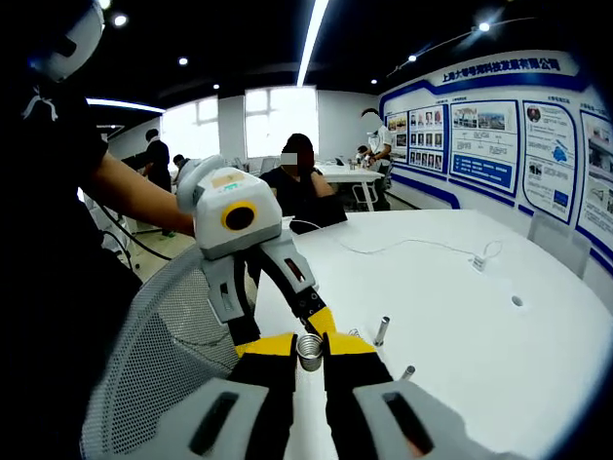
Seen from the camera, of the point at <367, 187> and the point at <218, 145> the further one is the point at <218, 145>.
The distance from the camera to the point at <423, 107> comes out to 8 feet.
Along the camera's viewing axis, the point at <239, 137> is 14 feet out.
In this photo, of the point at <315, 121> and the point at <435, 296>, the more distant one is the point at <315, 121>.
